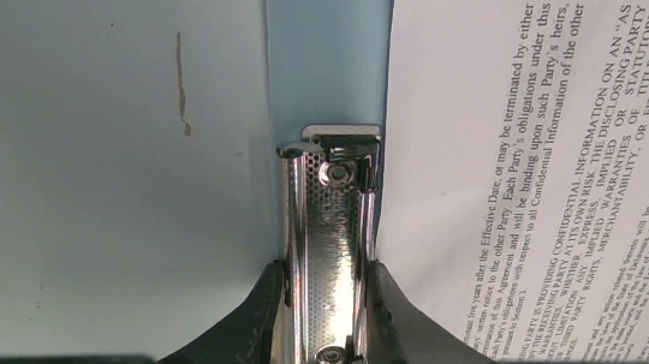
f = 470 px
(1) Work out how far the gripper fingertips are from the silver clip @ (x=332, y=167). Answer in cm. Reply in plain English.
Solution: Straight-line range from the fingertips to the silver clip @ (x=332, y=167): 3.8 cm.
